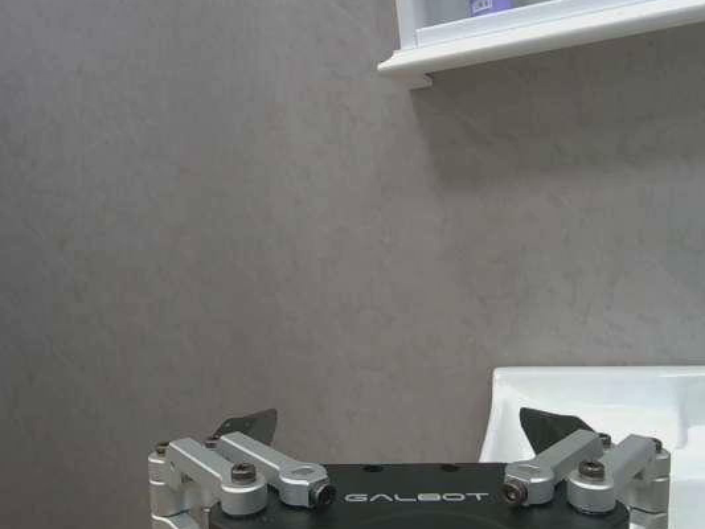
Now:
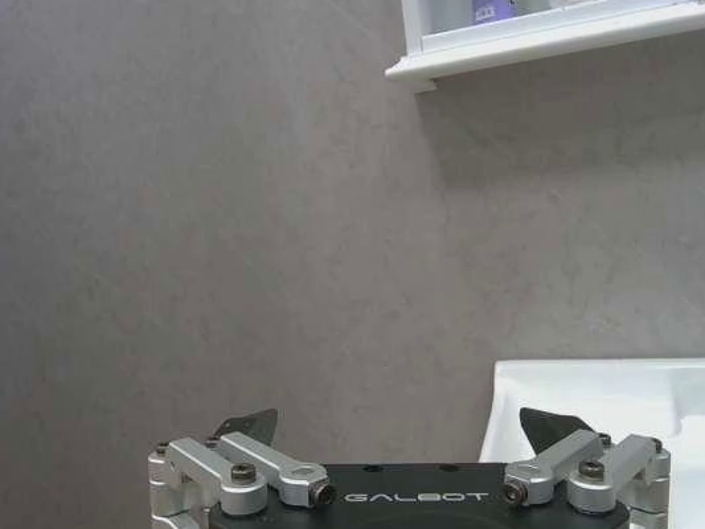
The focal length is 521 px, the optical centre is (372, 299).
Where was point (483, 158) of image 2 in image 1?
[481, 157]
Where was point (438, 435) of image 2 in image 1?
[435, 443]
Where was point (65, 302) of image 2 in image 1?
[53, 304]
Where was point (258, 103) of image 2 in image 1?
[248, 100]
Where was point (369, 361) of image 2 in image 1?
[364, 367]
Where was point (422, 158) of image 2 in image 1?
[418, 157]
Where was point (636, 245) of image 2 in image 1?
[641, 248]
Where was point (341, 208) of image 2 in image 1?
[335, 209]
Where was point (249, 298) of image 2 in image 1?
[240, 301]
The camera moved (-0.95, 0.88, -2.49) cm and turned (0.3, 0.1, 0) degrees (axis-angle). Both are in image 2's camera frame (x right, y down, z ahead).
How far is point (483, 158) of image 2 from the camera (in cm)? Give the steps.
Match in image 1: (481, 157)
Lens distortion: small
With the camera's turn undone = (481, 157) rotated by (-0.3, -0.1, 0) degrees = (480, 160)
Parallax in x = 480 - 483 = -3 px, too small to triangulate
Estimated depth ≈ 65.4 cm
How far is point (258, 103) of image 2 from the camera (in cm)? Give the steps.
Match in image 1: (248, 100)
Lens distortion: small
With the camera's turn undone = (248, 100) rotated by (-0.3, -0.1, 0) degrees = (247, 103)
Parallax in x = 247 - 258 = -11 px
Pixels from centre = 247 - 372 = -125 px
Depth = (focal length * move right - pixels from centre * move ahead) / parallax = (521 * (-0.95) - (-125) * (-2.49)) / (-11) = (-494.95 - 311.25) / (-11) = -806.2 / (-11) = 73.3 cm
